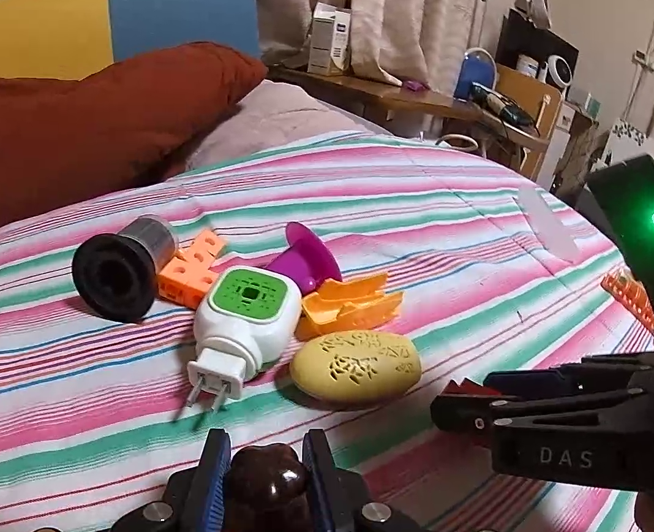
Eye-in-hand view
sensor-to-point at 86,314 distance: 8.1 inches
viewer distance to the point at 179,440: 6.1 inches
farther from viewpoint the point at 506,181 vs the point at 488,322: The point at 506,181
